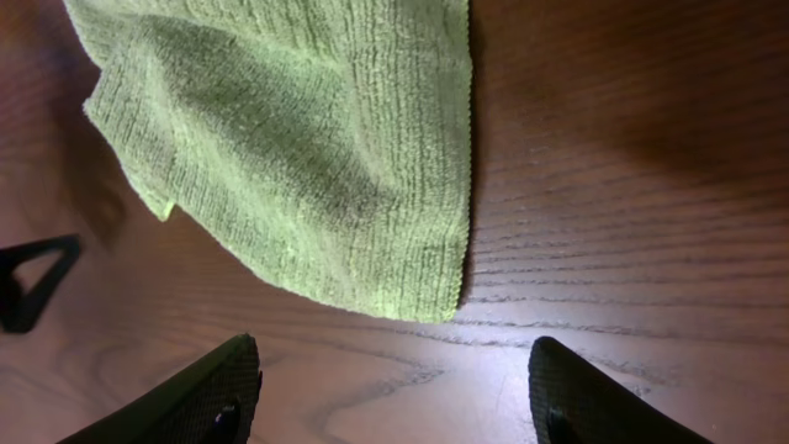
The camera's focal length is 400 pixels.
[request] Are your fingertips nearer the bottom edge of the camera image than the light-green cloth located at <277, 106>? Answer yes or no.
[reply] yes
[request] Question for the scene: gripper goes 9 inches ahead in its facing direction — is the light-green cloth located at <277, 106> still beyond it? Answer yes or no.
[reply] no
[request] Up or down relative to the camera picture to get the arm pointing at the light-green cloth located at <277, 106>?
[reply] up
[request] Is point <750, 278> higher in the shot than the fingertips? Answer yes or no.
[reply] yes
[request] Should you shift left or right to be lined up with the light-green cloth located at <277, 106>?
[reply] left
